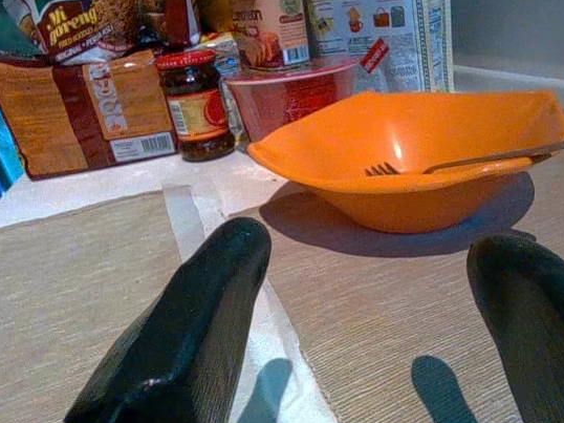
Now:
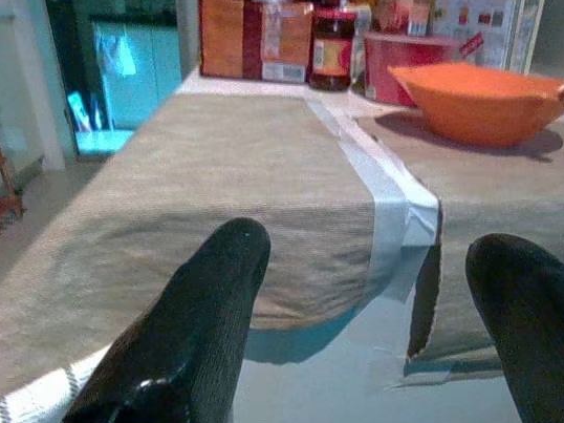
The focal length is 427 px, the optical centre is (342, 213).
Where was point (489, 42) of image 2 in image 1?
[395, 48]
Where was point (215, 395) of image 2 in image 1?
on the gripper
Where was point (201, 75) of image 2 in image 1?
[31, 178]
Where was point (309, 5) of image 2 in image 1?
[148, 54]
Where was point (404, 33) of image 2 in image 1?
[280, 64]
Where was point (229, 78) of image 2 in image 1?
[70, 173]
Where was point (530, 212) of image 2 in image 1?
hidden
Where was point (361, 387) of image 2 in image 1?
out of view
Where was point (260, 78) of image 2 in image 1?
[113, 162]
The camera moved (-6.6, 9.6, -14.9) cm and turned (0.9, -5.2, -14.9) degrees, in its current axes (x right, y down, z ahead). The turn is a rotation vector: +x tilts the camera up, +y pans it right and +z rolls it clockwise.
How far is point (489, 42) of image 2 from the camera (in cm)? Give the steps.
In image 1: (395, 48)
Lens distortion: small
With the camera's turn undone = (395, 48) rotated by (-0.9, 5.2, 14.9) degrees = (475, 77)
Shift in y = 77 - 42 = 35 px
Pixels from centre = 77 - 213 = -136 px
Depth = (focal length × move down - pixels from centre × move ahead) / shift = (427 × 9.6 - (-136) × (-14.9)) / 35 = (4099.2 - 2026.4) / 35 = 2072.8 / 35 = 59.2 cm
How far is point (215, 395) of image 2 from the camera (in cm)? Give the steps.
In image 1: it moves with the camera, so can't triangulate
Depth ≈ 6.8 cm
